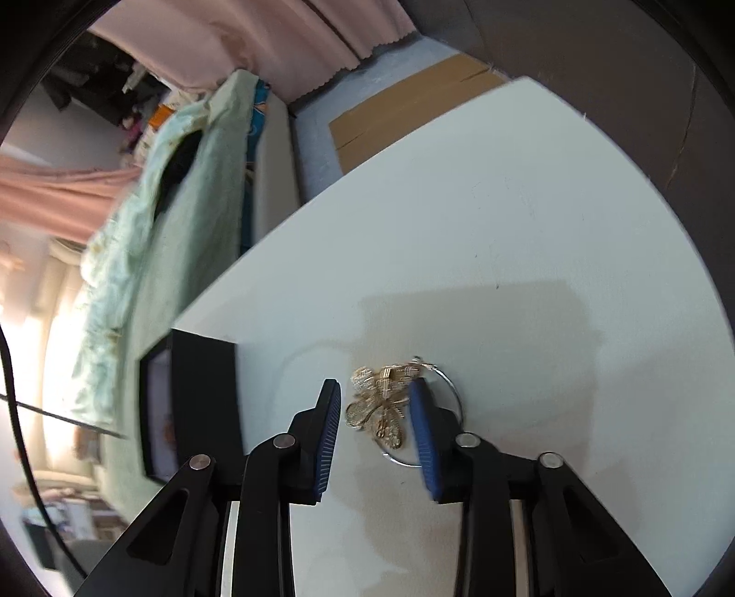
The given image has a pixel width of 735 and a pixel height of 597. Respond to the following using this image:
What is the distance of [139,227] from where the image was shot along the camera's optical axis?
0.506 metres

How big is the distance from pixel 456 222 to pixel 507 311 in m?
0.053

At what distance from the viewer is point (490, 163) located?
0.129 metres

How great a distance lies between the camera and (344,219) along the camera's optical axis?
0.176 m

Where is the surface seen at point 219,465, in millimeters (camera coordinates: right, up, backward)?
(-47, -46, -70)

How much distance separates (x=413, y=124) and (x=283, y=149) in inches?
18.20

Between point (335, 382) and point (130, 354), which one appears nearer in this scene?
point (335, 382)

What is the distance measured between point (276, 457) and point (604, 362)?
12.3 cm

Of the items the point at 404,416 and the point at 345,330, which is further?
the point at 345,330

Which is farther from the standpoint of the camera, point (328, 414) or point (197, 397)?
point (197, 397)

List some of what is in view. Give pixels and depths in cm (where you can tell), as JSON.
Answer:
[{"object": "gold butterfly brooch", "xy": [379, 404], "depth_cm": 13.4}, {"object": "white table", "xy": [506, 221], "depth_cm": 11.9}, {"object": "thin silver hoop", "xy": [454, 391]}]

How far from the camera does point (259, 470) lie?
6.6 centimetres

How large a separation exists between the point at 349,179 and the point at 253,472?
184 mm

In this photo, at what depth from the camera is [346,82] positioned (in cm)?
108.1

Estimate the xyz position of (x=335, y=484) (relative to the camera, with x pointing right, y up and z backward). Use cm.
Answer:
(-2.0, -9.3, -13.6)

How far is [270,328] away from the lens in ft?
0.625

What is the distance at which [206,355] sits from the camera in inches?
7.16

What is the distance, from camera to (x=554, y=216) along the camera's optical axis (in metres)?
0.106
